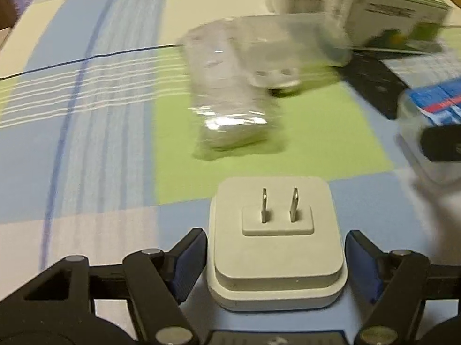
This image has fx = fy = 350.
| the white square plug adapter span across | 55 mm. |
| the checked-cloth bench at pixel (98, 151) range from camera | 215 mm. |
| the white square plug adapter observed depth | 136 mm. |
